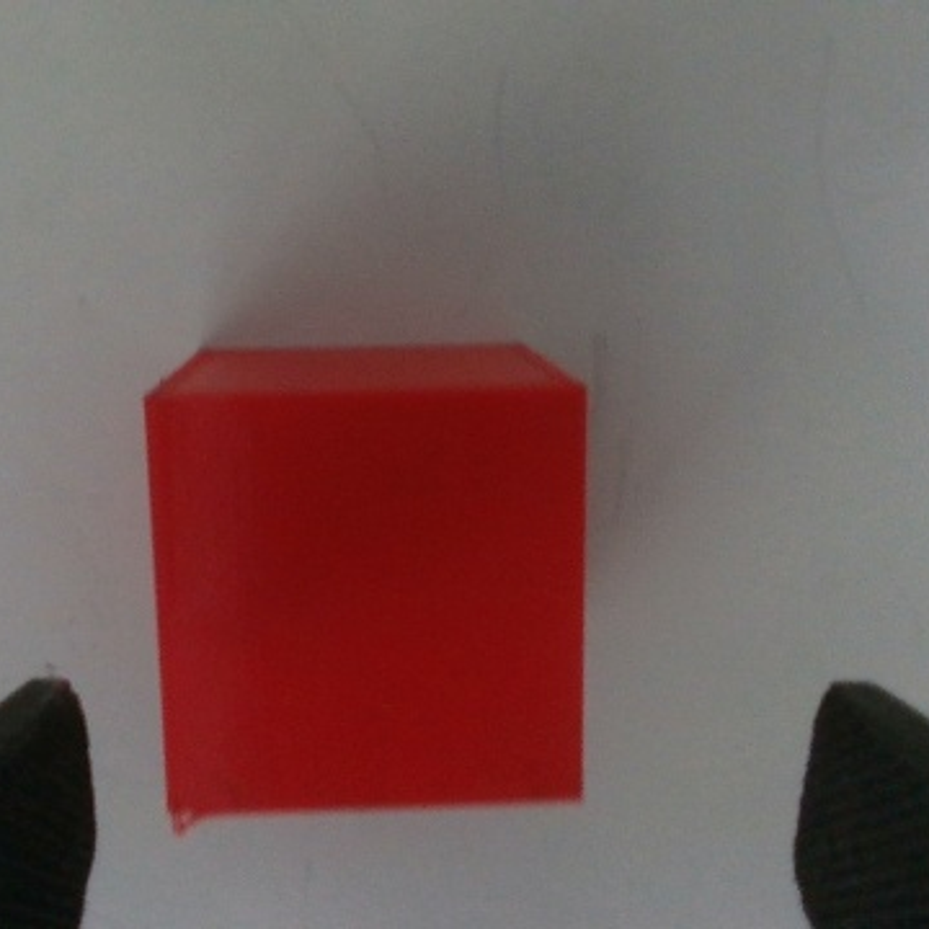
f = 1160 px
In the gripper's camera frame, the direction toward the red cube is up.
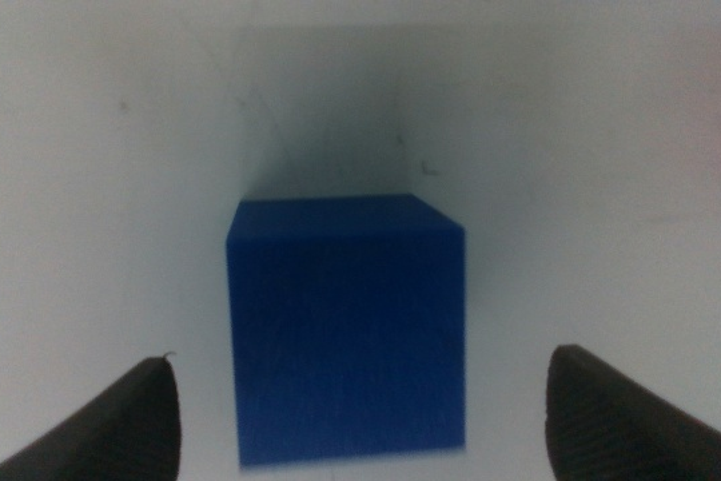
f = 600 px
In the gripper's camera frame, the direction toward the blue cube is up.
